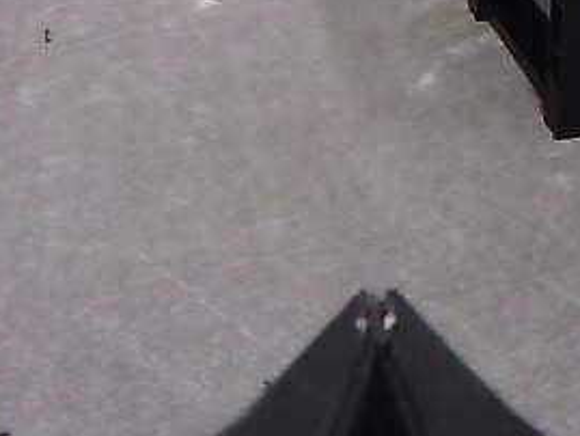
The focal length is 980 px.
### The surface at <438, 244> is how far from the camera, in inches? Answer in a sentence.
The range from the camera to the surface at <438, 244> is 12.8 in.

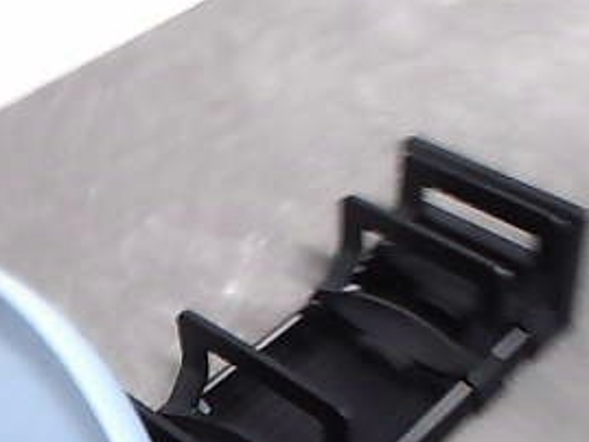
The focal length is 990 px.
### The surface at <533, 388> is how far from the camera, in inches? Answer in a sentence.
The range from the camera to the surface at <533, 388> is 20.0 in.

